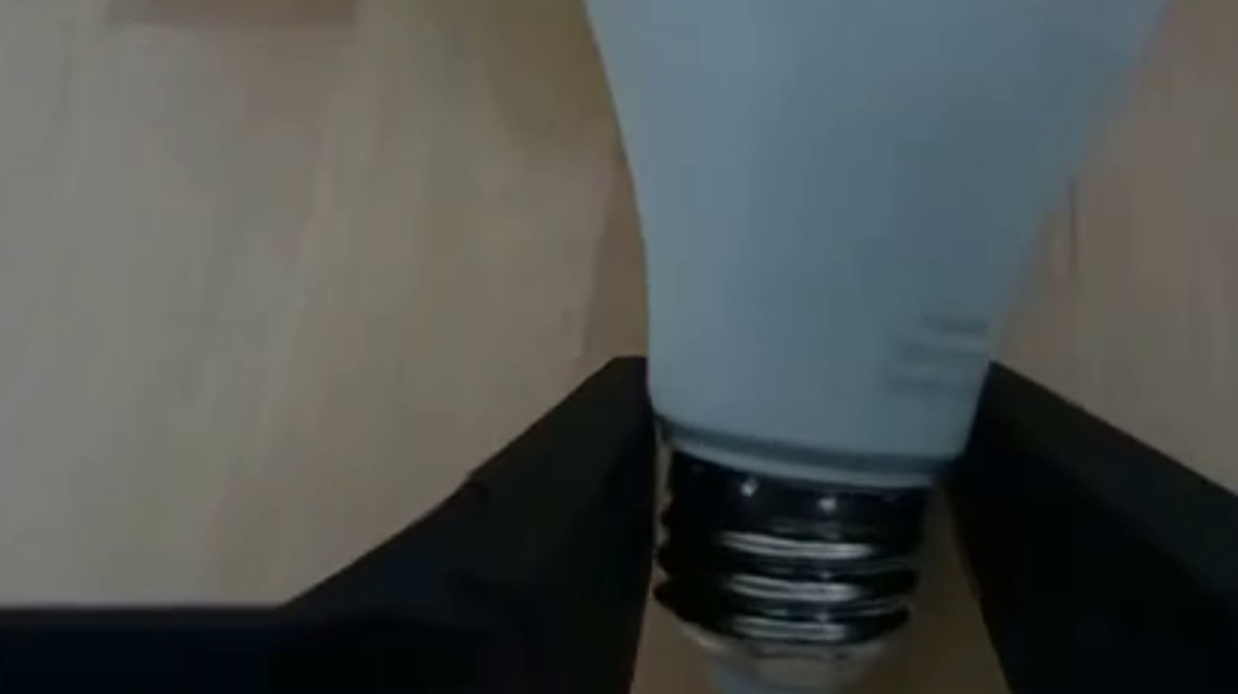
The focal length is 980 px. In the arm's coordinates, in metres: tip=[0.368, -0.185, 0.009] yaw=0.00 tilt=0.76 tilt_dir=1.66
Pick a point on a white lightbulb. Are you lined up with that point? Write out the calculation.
White lightbulb: at (866, 76)
Where the gripper would land if lowered straight down: (797, 402)
Offset right in the picture ≈ 0.007 m
Offset up in the picture ≈ 0.017 m
Picture right, in the arm's axes = (cos(yaw), sin(yaw)) = (cos(0.00), sin(0.00)) = (1.000, 0.000)
Picture up, in the arm's axes = (-sin(yaw), cos(yaw)) = (0.000, 1.000)
Move = offset right × picture right + offset up × picture up = 0.007 × (1.000, 0.000) + 0.017 × (0.000, 1.000) = (0.007, 0.017) m
Goal = tip + move = (0.368, -0.185) + (0.007, 0.017) = (0.375, -0.168) m
Length of the move = √(0.007² + 0.017²) = 0.018 m
Lined up (within 0.02 m)? 0.018 < 0.02, so yes
